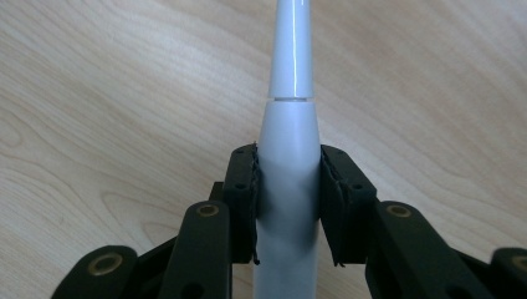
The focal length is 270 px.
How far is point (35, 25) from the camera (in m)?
0.152
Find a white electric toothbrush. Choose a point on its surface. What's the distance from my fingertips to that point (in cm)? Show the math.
Where the fingertips would meet: pixel (284, 165), depth ~ 11.2 cm
White electric toothbrush: pixel (287, 143), depth ~ 8.9 cm
Forward = object depth - fingertip depth = 8.9 - 11.2 = -2.3 cm
Right of the fingertips ~ -0.1 cm
Down from the fingertips ~ -0.8 cm
Total distance = sqrt(forward**2 + right**2 + down**2) = sqrt((-2.3)**2 + (-0.1)**2 + (-0.8)**2) = 2.4 cm
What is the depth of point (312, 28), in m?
0.159
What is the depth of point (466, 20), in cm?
16.3
